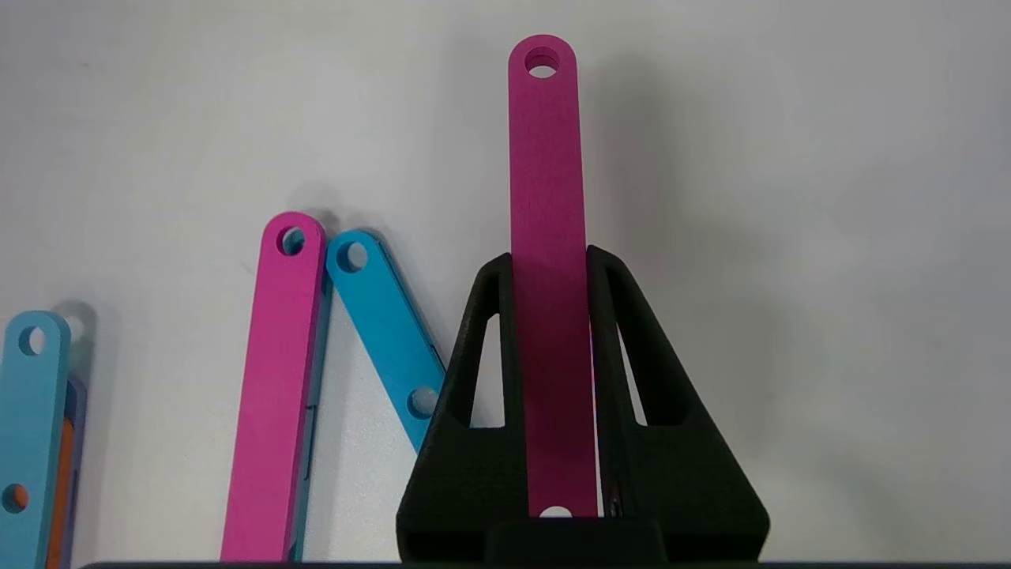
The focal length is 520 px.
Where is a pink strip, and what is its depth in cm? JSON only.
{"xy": [546, 155], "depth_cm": 12.8}
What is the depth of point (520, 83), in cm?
13.0
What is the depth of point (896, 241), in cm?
15.4
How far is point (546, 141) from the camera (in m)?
0.129
